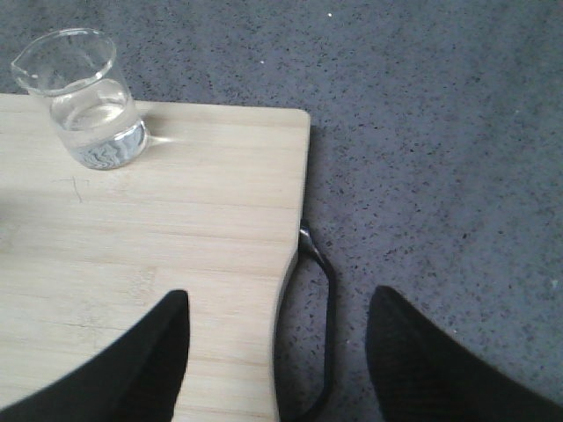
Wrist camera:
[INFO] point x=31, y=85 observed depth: 21cm.
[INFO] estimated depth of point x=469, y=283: 22cm.
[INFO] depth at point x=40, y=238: 22cm.
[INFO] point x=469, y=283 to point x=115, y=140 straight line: 20cm.
